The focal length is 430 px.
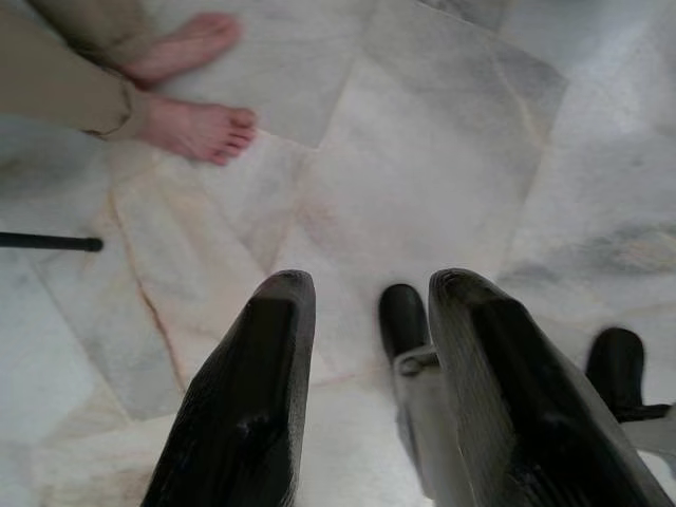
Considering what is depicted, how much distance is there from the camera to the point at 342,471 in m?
0.65

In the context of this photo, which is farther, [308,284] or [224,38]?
[224,38]

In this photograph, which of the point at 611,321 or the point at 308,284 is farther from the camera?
the point at 611,321

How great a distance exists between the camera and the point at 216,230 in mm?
689

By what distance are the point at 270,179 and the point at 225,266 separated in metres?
0.16

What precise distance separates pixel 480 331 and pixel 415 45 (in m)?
0.70

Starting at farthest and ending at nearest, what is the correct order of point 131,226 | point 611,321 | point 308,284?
point 131,226 > point 611,321 > point 308,284

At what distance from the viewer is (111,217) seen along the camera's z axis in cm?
71.9

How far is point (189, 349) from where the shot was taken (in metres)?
0.69

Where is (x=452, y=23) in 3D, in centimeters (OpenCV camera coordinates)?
(17.0, -36.9, 66.8)

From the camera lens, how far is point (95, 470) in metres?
0.70

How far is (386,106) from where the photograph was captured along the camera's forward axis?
0.67m

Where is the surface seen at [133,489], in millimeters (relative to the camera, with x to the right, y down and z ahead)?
(-338, 370, 692)

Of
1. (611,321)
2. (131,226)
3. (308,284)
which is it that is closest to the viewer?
(308,284)

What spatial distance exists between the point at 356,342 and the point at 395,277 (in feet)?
0.38

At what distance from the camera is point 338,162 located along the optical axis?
0.67m

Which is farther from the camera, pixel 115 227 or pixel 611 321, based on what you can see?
pixel 115 227

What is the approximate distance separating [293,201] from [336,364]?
262 mm

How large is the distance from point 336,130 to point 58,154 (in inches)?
19.78

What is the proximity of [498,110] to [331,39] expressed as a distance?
286 millimetres

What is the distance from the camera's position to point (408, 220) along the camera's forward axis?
0.66 m

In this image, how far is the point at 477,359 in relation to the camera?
0.07 meters

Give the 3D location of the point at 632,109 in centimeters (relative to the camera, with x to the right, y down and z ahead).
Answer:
(43.0, -22.5, 63.9)
